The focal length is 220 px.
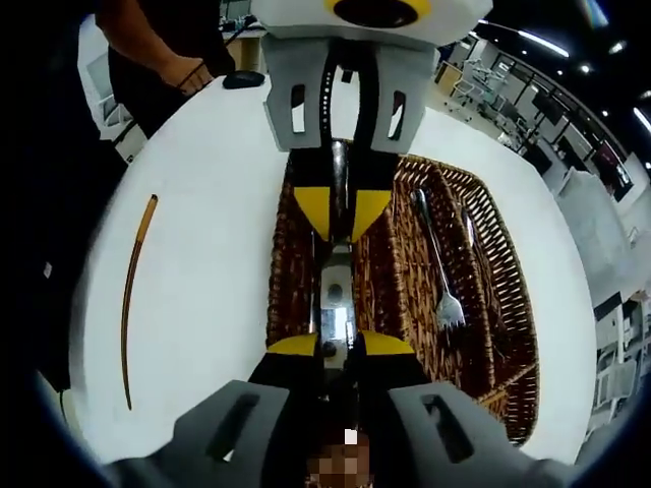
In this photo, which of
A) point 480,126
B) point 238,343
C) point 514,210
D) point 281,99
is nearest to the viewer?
point 281,99

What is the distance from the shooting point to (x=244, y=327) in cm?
14.9

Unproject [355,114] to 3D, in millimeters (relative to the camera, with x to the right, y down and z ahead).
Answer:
(34, -230, 355)

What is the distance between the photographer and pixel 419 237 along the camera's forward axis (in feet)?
0.731

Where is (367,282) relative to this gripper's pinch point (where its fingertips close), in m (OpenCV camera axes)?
(0.015, -0.016, 0.057)

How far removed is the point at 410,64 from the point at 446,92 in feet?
15.739

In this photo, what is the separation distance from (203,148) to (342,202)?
0.234m

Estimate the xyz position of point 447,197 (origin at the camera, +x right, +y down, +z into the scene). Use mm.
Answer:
(120, -43, 212)

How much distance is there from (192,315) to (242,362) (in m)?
0.058

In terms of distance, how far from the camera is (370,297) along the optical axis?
17.7 cm

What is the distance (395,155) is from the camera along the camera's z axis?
10.4cm

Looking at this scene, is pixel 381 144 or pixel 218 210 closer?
pixel 381 144

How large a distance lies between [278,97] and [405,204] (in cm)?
19.3

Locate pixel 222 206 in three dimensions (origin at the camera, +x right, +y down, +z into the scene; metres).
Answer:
(-0.120, -0.032, 0.200)

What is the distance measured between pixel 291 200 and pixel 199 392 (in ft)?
0.587

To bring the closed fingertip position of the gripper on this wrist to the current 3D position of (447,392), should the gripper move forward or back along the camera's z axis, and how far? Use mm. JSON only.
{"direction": "back", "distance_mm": 77}

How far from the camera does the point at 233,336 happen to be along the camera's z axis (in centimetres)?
14.3

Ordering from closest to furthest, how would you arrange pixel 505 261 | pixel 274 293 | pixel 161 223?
pixel 274 293
pixel 161 223
pixel 505 261

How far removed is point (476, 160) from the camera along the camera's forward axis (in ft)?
1.276

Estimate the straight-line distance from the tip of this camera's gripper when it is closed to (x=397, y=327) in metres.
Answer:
0.032

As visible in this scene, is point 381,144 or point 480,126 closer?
point 381,144

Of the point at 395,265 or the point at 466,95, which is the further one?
the point at 466,95

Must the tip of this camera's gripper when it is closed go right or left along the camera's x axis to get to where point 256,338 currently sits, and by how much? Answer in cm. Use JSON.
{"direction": "left", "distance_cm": 7.5}

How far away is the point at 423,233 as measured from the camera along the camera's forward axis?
0.227 meters

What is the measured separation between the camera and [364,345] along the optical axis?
9.3 centimetres

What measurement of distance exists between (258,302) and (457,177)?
0.274 m

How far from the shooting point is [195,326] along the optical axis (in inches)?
5.42
